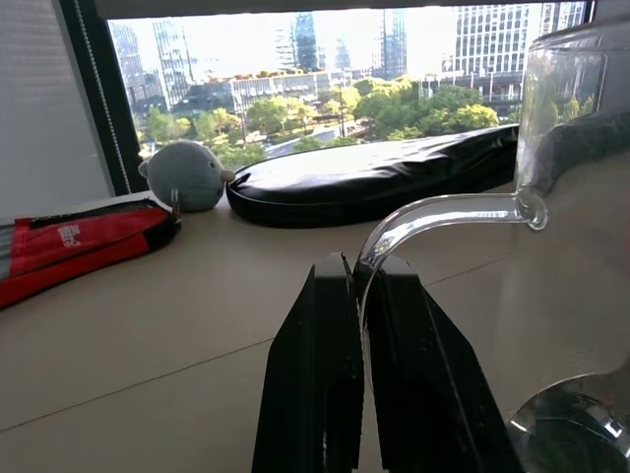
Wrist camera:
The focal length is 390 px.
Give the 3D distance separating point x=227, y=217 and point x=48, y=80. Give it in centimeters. roughly 49.1 centimeters
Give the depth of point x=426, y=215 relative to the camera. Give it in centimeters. That's 8.5 centimeters.
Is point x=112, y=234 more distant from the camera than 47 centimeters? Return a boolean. false
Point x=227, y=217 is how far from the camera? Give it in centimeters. Point x=227, y=217 sits about 39.0 centimeters away.
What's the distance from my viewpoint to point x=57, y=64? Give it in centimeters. Approximately 62.7 centimeters.
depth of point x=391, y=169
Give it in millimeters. Close to 366 millimeters.
